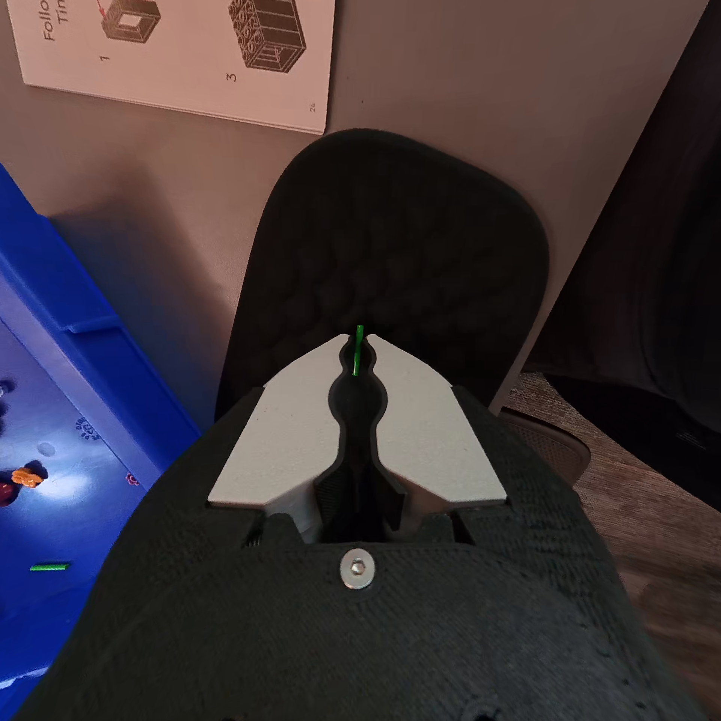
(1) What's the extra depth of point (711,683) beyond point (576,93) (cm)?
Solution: About 127 centimetres
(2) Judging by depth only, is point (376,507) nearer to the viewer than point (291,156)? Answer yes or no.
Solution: No
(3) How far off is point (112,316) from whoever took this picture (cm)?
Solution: About 12 centimetres
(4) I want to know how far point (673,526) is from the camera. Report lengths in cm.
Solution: About 111 centimetres
